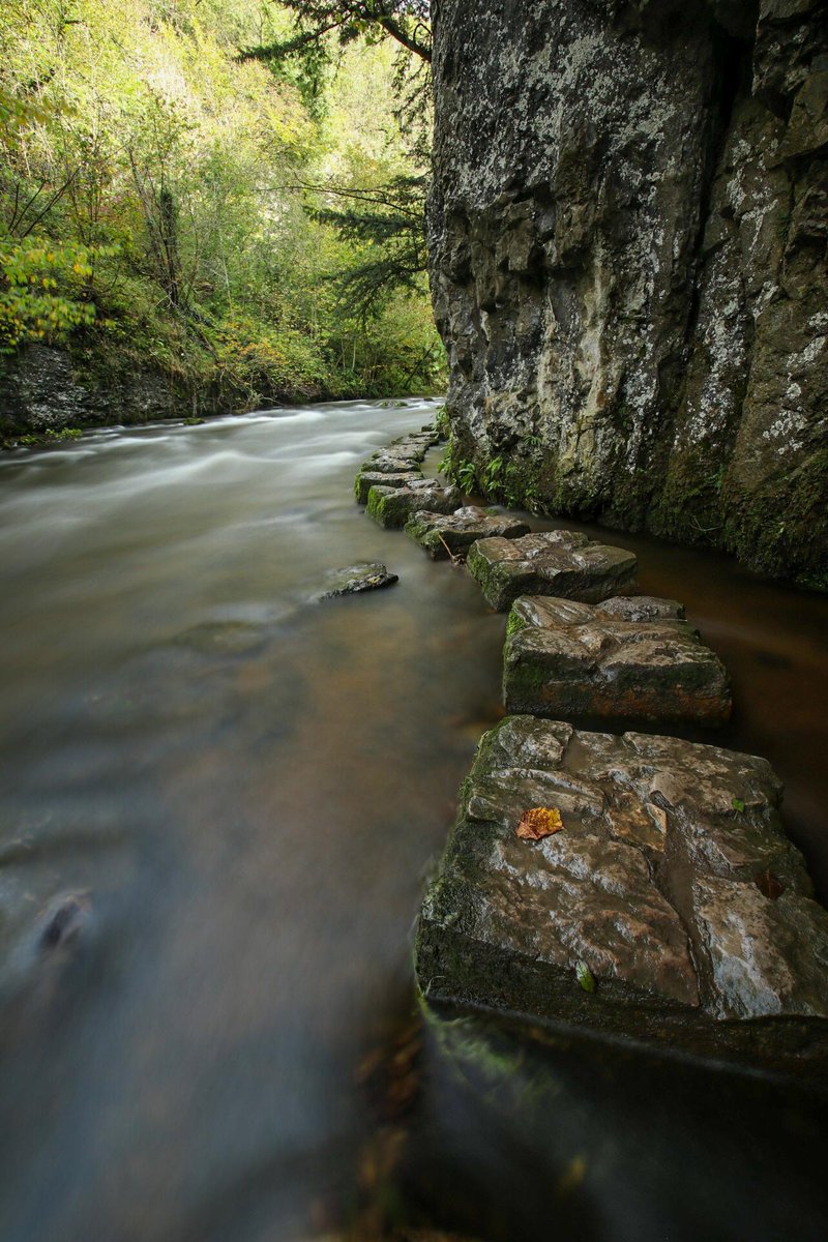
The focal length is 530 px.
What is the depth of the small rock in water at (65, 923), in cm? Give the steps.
Opposite edges: (86, 899), (43, 951)
Physical span ≈ 21.1 cm
Span in the image = √((86 − 43)² + (951 − 899)²) = 67 px
Depth = focal length × physical span ÷ span in the image = 530 × 21.1 ÷ 67 = 166.9 cm
